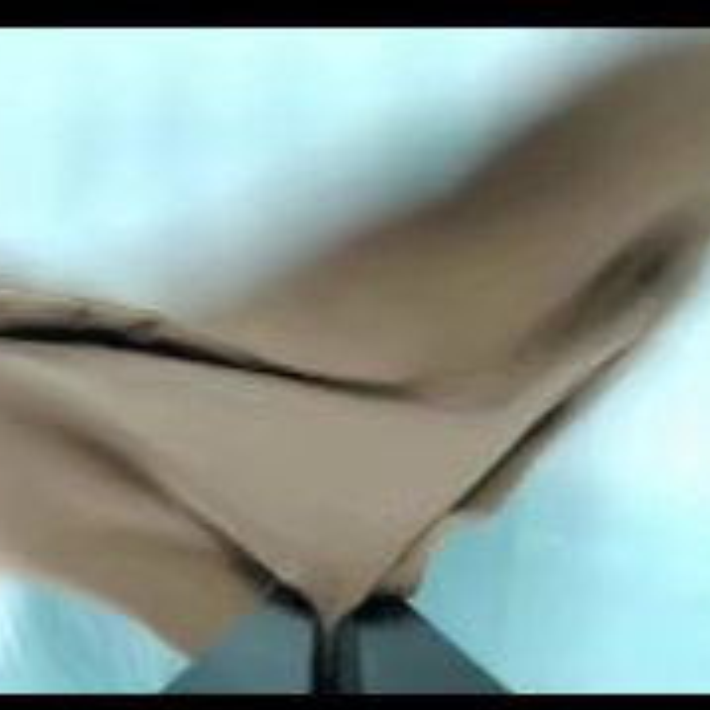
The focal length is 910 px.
camera range to pixel (636, 573) - 39.1 cm
camera range to pixel (283, 73) - 46.0 cm
camera range to pixel (545, 501) - 40.8 cm
camera range to pixel (117, 140) - 52.0 cm
camera range to pixel (660, 382) - 38.3 cm
